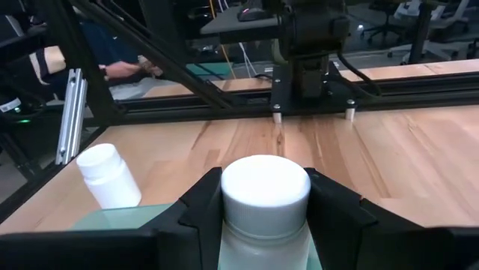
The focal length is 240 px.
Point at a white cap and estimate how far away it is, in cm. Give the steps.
Position in the image: (265, 181)
Edges: (223, 197), (307, 197)
Span in pixels = 307 − 223 = 84 px
Actual span ≈ 3.0 cm
Depth = focal length × actual span ÷ span in pixels = 240 × 3.0 ÷ 84 = 8.6 cm
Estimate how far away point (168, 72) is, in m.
0.372
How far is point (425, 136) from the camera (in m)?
0.300
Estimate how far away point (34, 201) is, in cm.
29.2
